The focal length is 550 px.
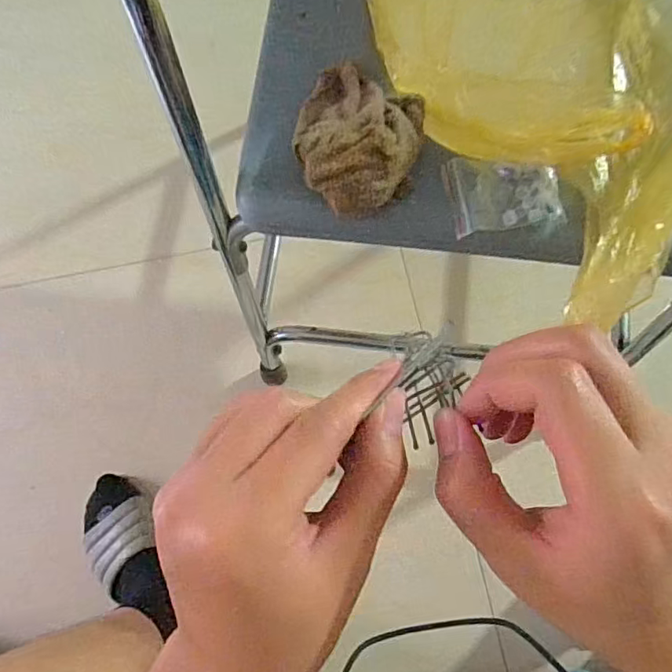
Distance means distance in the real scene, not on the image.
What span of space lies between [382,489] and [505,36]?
1.651 ft

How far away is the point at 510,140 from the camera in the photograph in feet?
1.519

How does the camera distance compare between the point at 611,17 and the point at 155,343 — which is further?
the point at 155,343

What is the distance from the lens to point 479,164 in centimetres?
46.4

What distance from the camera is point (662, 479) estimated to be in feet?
0.549

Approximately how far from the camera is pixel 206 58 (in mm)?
1015

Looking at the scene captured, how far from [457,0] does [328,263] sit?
15.97 inches

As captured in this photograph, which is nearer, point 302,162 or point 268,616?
point 268,616

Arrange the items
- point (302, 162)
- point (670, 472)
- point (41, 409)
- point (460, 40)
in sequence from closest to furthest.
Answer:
point (670, 472) → point (302, 162) → point (460, 40) → point (41, 409)

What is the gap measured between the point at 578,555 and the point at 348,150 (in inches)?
13.65

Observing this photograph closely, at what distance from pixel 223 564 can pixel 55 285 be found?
33.78 inches

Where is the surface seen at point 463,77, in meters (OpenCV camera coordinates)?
(0.108, -0.217, 0.477)

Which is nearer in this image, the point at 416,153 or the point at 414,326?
the point at 416,153

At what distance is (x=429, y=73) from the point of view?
1.593ft

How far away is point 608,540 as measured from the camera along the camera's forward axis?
0.164 metres

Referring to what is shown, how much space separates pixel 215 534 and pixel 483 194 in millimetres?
369

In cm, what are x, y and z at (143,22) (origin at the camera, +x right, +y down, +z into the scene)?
(-11.9, -19.4, 36.0)

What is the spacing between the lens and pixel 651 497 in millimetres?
163

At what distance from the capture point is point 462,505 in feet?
0.620

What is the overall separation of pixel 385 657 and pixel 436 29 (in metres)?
0.772

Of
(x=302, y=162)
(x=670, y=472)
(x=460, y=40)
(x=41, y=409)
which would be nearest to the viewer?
(x=670, y=472)

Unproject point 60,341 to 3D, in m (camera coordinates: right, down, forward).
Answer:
(-0.425, 0.010, 0.871)

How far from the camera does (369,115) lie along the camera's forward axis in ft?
1.501
